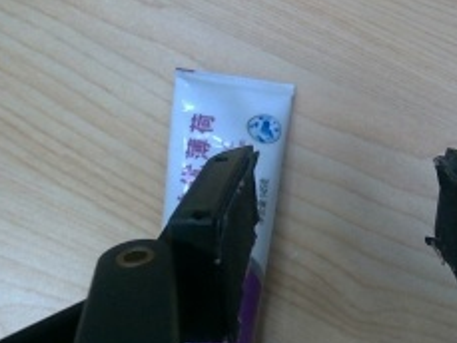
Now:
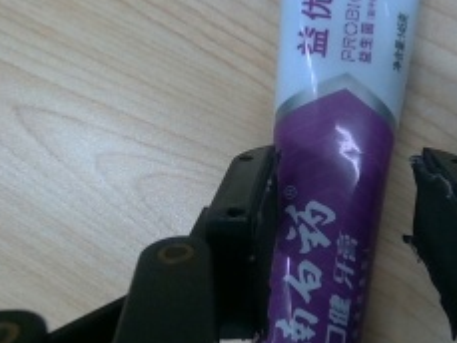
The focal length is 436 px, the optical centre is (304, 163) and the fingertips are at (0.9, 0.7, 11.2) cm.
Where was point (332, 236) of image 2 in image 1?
out of view
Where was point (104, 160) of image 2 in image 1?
[3, 312]
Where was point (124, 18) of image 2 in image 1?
[37, 184]
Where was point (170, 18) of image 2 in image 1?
[78, 184]
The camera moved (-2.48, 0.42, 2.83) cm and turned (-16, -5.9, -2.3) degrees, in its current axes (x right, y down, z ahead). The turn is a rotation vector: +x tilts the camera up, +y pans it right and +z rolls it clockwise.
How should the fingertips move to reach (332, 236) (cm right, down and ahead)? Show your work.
In image 1: out of view, so can't triangulate
Depth ≈ 10.4 cm
Right of the camera = (x - centre x) × depth / focal length = (332 - 304) × 10.4 / 436 = 0.7 cm
Down from the camera = (y - centre y) × depth / focal length = (236 - 163) × 10.4 / 436 = 1.7 cm
Offset = (right, down, depth) - fingertips = (0.7, 1.7, 10.4) - (0.9, 0.7, 11.2) = (-0.2, 1.0, -0.8) cm
Would the fingertips close on that exact spot? yes
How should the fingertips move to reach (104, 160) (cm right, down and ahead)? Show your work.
In image 1: (3, 312)
Lens distortion: small, but the shift is too small to rely on once the turn is undone
Depth ≈ 13.7 cm
Right of the camera = (x - centre x) × depth / focal length = (104 - 304) × 13.7 / 436 = -6.3 cm
Down from the camera = (y - centre y) × depth / focal length = (160 - 163) × 13.7 / 436 = -0.1 cm
Offset = (right, down, depth) - fingertips = (-6.3, -0.1, 13.7) - (0.9, 0.7, 11.2) = (-7.2, -0.8, 2.5) cm
Would the fingertips close on that exact spot? no
